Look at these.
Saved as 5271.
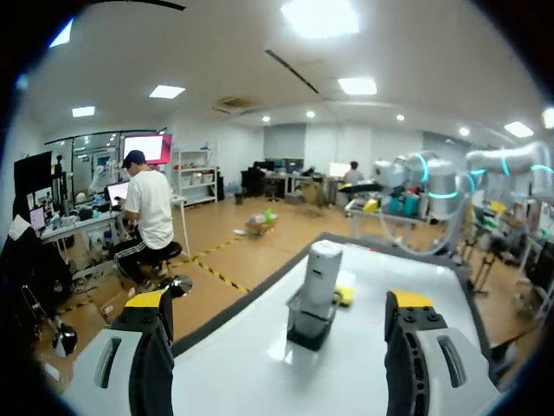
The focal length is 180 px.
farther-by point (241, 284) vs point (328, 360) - 139 cm.
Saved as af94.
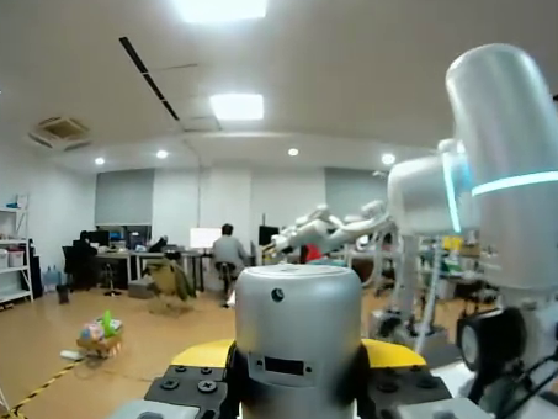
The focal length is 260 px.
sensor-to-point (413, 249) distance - 199 cm.
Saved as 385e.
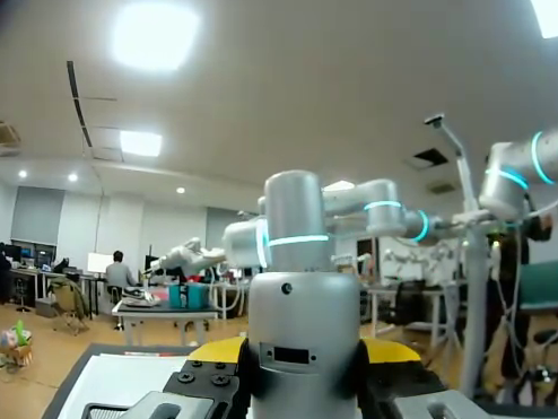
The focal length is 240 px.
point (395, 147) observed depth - 283 cm.
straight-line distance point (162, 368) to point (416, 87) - 253 cm.
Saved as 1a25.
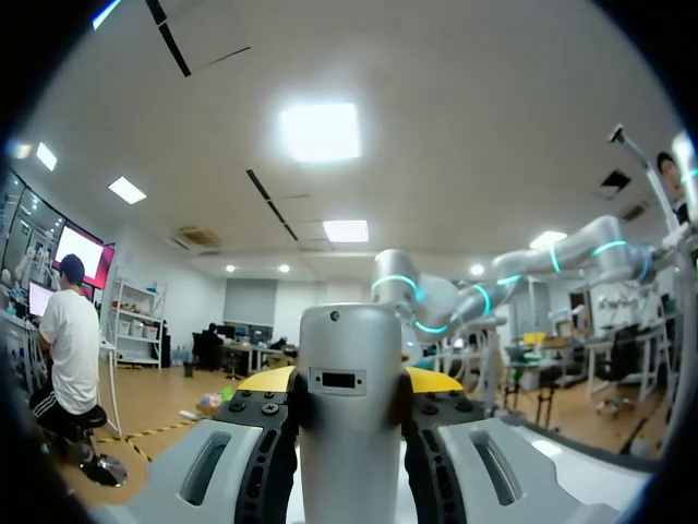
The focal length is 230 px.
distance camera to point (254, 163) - 198 cm.
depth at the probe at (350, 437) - 8 cm.
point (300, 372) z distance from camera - 9 cm.
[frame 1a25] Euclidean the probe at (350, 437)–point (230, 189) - 290 cm.
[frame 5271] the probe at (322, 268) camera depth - 24 cm.
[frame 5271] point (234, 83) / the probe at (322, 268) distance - 354 cm.
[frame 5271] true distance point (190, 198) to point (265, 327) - 482 cm.
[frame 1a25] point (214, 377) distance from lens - 367 cm.
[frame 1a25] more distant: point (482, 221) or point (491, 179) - Point (482, 221).
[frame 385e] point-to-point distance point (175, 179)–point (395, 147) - 349 cm.
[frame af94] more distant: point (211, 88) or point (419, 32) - Point (211, 88).
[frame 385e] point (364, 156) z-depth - 320 cm.
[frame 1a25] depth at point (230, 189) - 235 cm.
